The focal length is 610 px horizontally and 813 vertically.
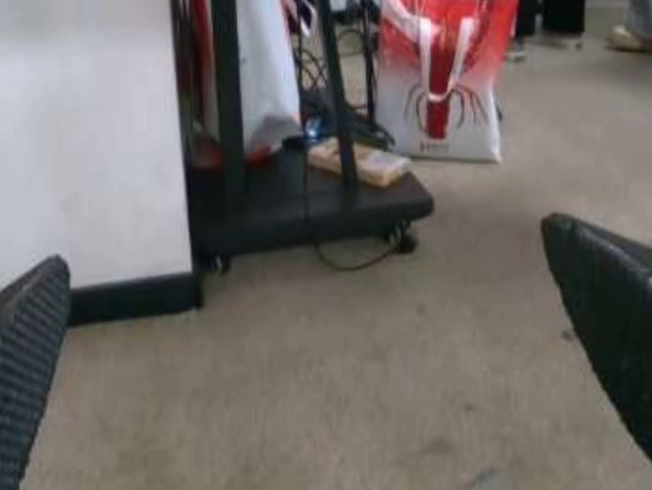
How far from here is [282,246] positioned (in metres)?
1.04

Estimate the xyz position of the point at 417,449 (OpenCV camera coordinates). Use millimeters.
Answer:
(105, 177, 728)

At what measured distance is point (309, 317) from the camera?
943 millimetres

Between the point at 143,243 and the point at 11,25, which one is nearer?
the point at 11,25

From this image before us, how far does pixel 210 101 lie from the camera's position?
3.664 feet

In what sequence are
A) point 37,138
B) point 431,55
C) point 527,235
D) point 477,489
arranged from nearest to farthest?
point 477,489 < point 37,138 < point 527,235 < point 431,55

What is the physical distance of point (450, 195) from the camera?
51.01 inches

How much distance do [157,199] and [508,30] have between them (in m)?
0.84

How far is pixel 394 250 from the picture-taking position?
1107 mm

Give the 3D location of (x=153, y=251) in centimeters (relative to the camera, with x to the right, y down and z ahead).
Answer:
(-26.6, 0.8, 91.7)

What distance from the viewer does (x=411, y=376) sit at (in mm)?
835

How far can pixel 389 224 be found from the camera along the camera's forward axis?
1072mm

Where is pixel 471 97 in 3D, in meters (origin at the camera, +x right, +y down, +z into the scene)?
(0.319, -0.246, 1.381)

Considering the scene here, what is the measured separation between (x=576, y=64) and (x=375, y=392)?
167.1cm

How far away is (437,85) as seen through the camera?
137.4 cm

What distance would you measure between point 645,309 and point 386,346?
0.79 metres

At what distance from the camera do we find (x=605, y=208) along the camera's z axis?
123.9 cm

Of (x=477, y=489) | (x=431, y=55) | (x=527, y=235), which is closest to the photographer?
(x=477, y=489)

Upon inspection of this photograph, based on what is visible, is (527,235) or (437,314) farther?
(527,235)

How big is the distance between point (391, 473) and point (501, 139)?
101.9 cm

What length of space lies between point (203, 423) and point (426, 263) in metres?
0.48

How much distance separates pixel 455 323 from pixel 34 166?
2.099 feet

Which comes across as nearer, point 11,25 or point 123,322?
point 11,25
